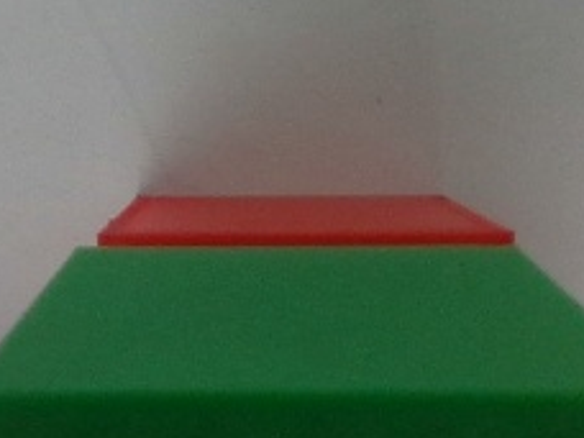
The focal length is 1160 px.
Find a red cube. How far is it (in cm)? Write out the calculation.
Pixel: (303, 224)
Opposite edges: (111, 221), (493, 221)
Apparent size = 493 - 111 = 382 px
True size ≈ 5.8 cm
Distance = focal length × true size / apparent size = 1160 × 5.8 / 382 = 17.6 cm
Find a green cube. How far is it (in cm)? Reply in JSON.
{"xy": [324, 421], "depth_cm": 9.1}
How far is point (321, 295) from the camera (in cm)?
12.2
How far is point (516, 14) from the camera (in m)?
0.183
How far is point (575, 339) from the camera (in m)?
0.106
